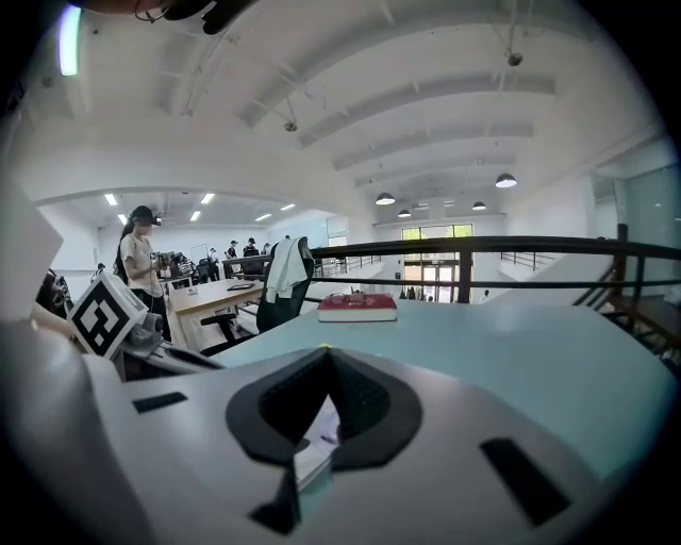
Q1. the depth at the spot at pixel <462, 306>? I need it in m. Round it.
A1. 0.53 m

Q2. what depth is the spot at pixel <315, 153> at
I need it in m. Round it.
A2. 3.78 m

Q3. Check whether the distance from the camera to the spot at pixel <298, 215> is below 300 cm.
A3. No

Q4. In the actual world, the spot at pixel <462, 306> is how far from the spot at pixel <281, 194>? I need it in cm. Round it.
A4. 364 cm

